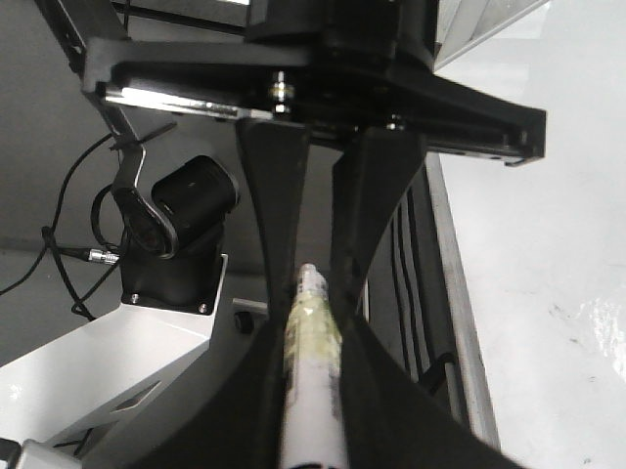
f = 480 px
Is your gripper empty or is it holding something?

Your gripper is holding a slim, light-coloured object between its fingers.

Say whether the spot at pixel <301, 441> is located less than 17 cm from the camera that shot this. Answer yes or no.

yes

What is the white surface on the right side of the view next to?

It is next to a grey metal rail or edge strip.

Is it the spot at pixel <354, 263> or the spot at pixel <53, 402> that's farther from the camera?

spot at pixel <53, 402>

Tell me how far into the scene the spot at pixel <24, 319> sits, measured from the camera. (in centimeters) Leave out the unit.

112.6

Can you tell how far the taped marker at <313, 392> is from the camera? (in centimeters) Leave out the unit.

8.7

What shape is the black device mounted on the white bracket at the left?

Roughly cylindrical

